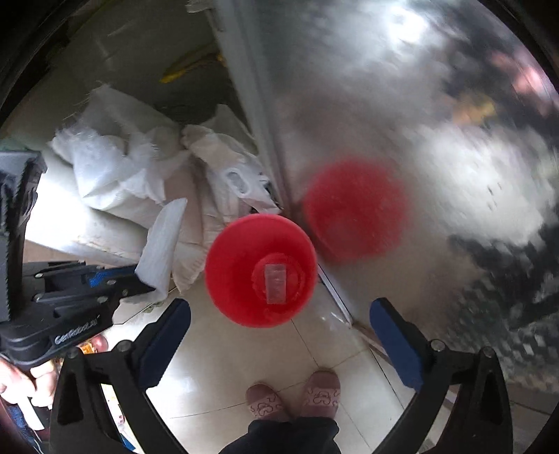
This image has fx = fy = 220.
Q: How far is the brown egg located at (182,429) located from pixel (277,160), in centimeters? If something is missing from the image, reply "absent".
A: absent
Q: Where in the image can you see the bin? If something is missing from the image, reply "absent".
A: (260,269)
